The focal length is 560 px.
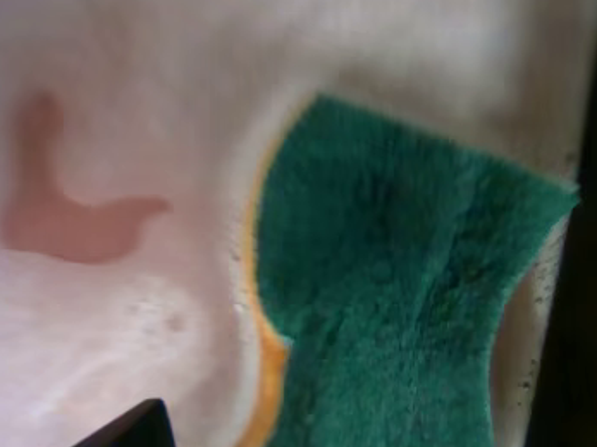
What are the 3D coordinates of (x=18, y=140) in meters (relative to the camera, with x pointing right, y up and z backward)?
(-0.064, 0.019, -0.142)

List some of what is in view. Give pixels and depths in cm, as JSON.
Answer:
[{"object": "green sponge", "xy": [394, 315], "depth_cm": 11.7}]

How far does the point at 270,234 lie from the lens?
11.9 cm

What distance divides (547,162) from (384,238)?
54mm

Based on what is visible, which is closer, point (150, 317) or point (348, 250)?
point (348, 250)

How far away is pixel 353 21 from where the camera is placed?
0.135 m

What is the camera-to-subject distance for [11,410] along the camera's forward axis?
152mm

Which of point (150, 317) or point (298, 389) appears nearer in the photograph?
point (298, 389)

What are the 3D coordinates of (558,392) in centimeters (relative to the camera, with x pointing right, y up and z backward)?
(7.2, -4.7, -14.5)

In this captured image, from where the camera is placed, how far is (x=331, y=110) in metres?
0.113

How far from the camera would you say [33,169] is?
0.470 ft

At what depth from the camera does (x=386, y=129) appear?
4.41 inches

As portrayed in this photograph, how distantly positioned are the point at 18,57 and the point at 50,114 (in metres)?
0.014

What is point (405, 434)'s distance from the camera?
0.396ft

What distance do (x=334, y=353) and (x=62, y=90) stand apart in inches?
3.44

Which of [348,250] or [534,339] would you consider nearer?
[348,250]

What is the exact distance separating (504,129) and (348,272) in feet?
0.187

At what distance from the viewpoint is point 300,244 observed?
11.8cm
